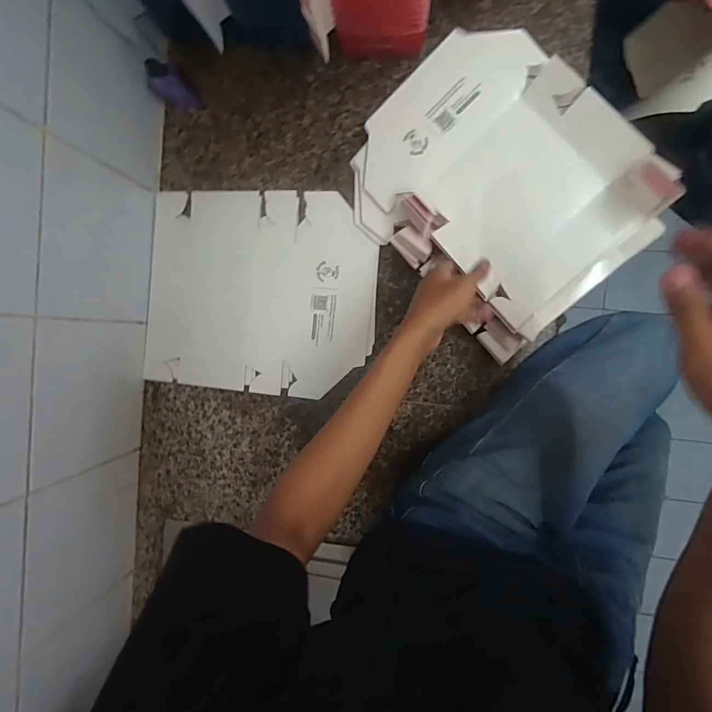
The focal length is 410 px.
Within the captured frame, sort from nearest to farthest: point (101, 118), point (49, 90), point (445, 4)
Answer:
point (49, 90) → point (101, 118) → point (445, 4)

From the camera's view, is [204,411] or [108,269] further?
[204,411]

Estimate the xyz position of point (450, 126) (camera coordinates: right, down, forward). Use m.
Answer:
(0.128, -0.311, 0.559)

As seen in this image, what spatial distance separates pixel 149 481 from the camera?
669 mm

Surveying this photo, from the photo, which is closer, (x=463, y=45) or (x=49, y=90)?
(x=49, y=90)

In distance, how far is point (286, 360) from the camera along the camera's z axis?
2.048 ft

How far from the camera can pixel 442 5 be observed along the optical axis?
1.891 feet

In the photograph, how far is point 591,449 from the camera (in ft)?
1.614

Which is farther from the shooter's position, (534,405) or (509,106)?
(509,106)

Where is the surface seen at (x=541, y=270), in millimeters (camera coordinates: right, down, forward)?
(247, -114, 550)

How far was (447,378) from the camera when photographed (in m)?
0.599

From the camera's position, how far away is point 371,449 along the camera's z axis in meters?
0.439

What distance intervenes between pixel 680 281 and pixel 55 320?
59.9cm

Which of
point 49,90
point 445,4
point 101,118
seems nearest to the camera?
point 49,90

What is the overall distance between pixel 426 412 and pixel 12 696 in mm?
594

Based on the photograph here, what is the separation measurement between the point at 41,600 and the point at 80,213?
47.3 centimetres

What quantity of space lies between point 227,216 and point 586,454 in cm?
59.0

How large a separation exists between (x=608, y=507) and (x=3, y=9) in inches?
35.45

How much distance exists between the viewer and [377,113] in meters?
0.565

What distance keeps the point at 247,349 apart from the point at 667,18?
0.835 m

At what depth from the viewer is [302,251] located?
2.000ft

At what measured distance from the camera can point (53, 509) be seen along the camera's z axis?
506 mm

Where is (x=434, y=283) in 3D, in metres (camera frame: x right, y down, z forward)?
(0.090, -0.084, 0.476)
